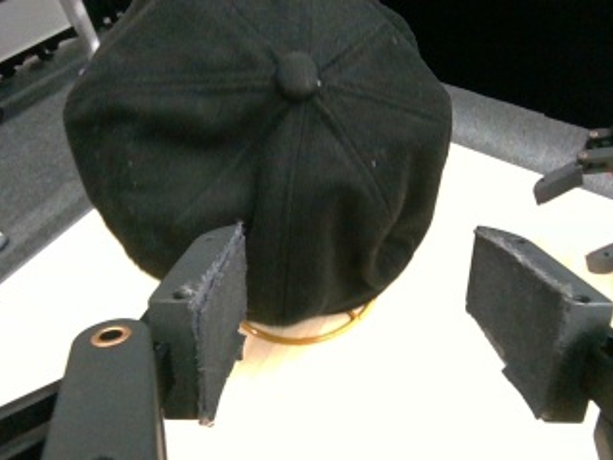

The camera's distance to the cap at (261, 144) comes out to 18 cm.
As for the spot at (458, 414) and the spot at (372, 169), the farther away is the spot at (458, 414).
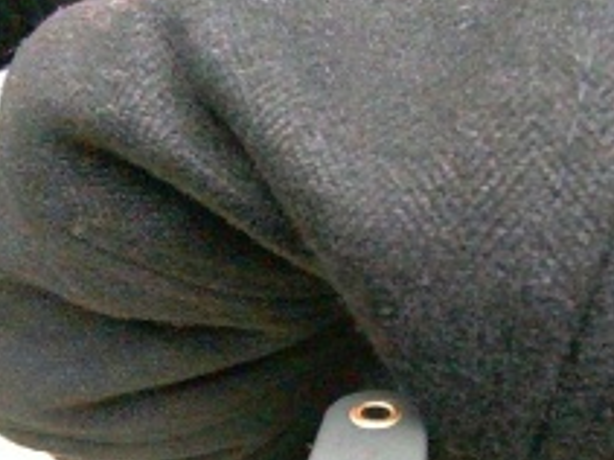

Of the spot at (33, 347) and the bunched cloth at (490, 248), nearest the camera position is the bunched cloth at (490, 248).
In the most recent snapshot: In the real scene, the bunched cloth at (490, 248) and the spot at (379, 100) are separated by 2 cm, point to point.
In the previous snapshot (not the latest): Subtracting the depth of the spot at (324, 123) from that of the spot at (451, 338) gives 18 cm.
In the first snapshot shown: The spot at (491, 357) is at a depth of 34 cm.
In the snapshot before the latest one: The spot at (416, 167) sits 21 cm from the camera.
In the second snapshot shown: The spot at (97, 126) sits 8 cm from the camera.
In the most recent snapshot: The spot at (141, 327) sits 10 cm from the camera.
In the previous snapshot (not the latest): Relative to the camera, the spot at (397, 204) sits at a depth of 21 cm.
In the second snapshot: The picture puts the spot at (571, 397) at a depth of 6 cm.
